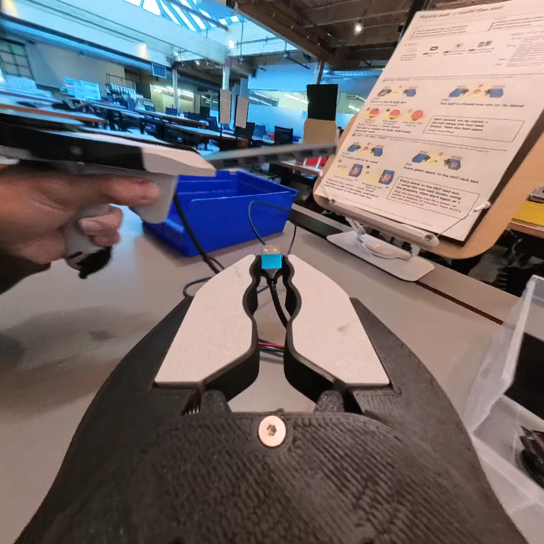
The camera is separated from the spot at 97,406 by 0.06 m.
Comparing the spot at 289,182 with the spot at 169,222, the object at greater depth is the spot at 289,182.
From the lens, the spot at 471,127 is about 0.38 m away.
